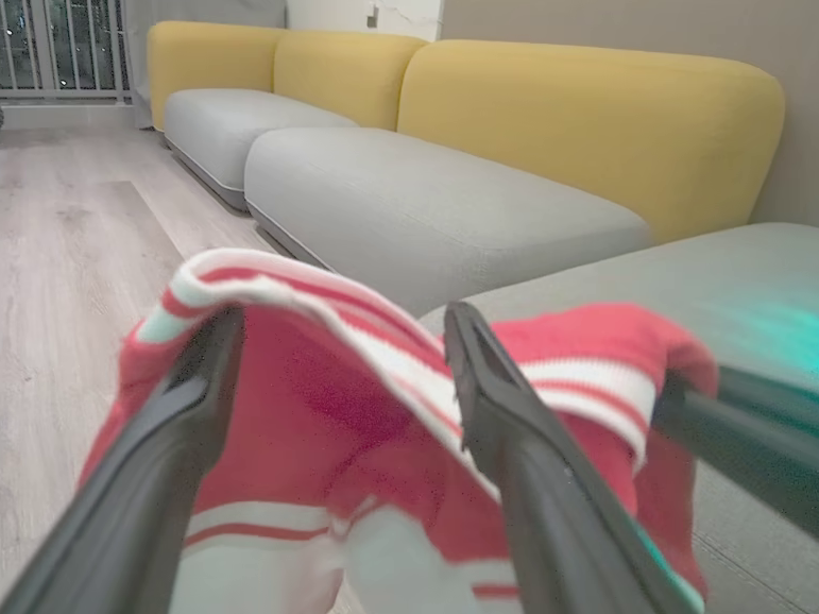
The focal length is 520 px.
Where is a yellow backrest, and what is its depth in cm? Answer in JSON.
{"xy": [645, 126], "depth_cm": 119.6}
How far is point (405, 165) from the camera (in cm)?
132.0
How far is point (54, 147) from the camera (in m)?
2.813
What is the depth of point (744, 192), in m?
1.163
